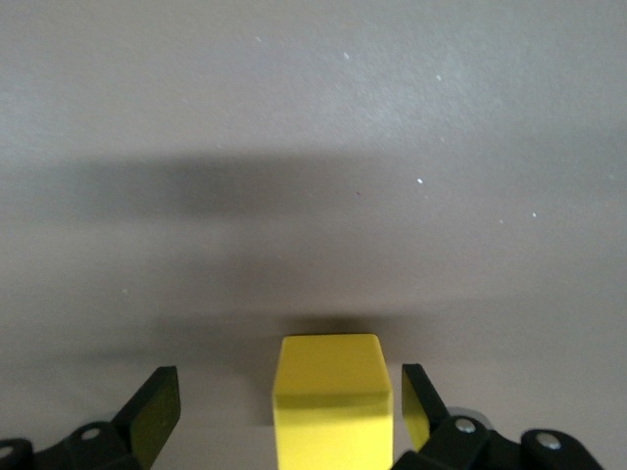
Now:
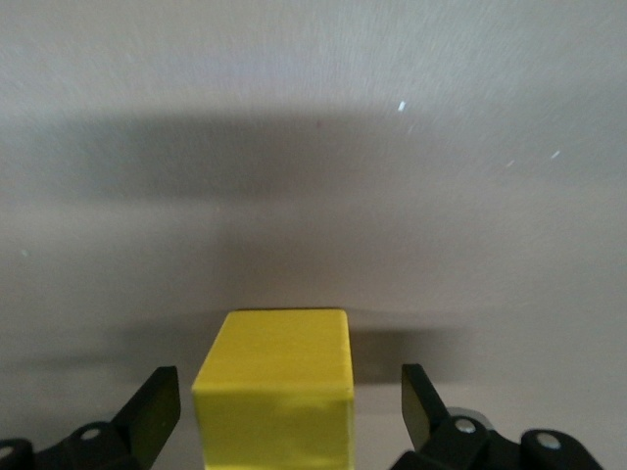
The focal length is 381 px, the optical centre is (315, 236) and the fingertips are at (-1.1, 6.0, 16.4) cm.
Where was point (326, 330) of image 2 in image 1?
[364, 350]
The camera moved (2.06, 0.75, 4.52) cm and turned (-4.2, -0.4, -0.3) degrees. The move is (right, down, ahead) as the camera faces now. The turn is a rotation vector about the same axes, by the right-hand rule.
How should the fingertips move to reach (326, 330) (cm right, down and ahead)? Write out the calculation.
Match in image 1: (364, 350)
Lens distortion: small
Corrected for the turn = (364, 350) rotated by (4.2, 0.4, 0.3) degrees = (365, 321)
Parallax in x = 365 − 326 = 39 px
Pixels from centre = 365 − 315 = 50 px
Depth = (focal length × move right − pixels from centre × move ahead) / parallax = (381 × 2.06 − 50 × 4.52) / 39 = (784.86 − 226) / 39 = 558.86 / 39 = 14.3 cm
Right of the camera = (x − centre x) × depth / focal length = (326 − 315) × 14.3 / 381 = 0.4 cm
Down from the camera = (y − centre y) × depth / focal length = (330 − 236) × 14.3 / 381 = 3.5 cm
From the fingertips = (right, down, depth) − fingertips = (0.4, 3.5, 14.3) − (-1.1, 6.0, 16.4) = (1.5, -2.5, -2.1) cm
Would closing now pinch that exact spot? no
